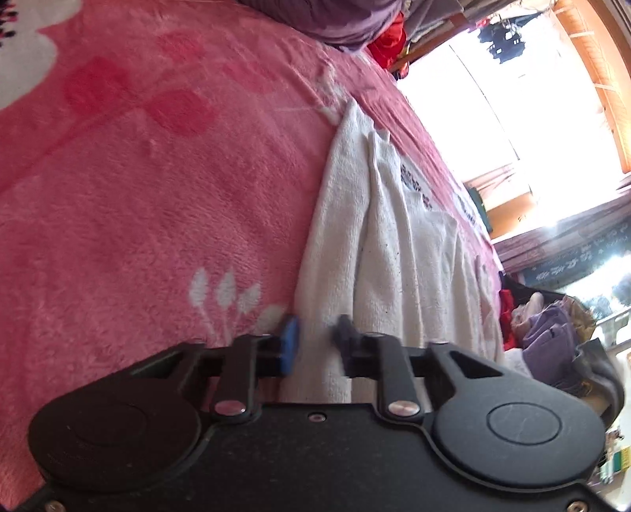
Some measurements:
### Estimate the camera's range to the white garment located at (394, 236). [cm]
~24.4 centimeters

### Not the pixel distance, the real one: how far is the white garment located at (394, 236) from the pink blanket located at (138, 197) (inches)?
~7.7 inches

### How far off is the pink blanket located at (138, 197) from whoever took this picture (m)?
~0.118 meters

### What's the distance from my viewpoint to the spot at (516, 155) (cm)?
~262.6 centimeters

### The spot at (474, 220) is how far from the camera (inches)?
~30.2 inches

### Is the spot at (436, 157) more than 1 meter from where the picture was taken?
nope

